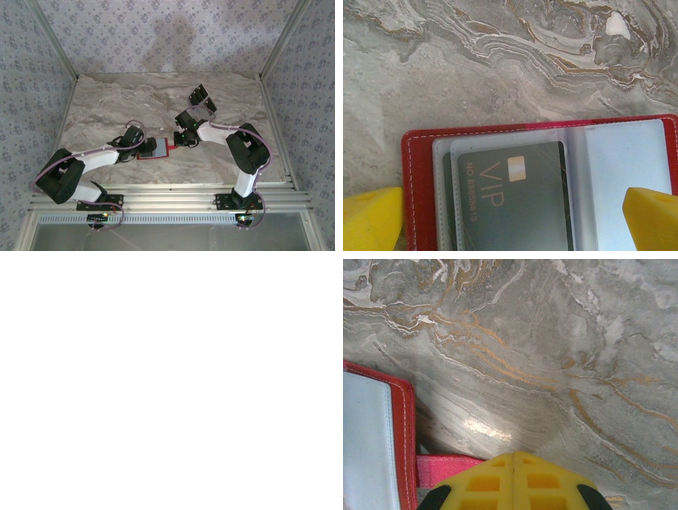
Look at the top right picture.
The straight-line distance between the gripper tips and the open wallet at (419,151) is 1.8 inches.
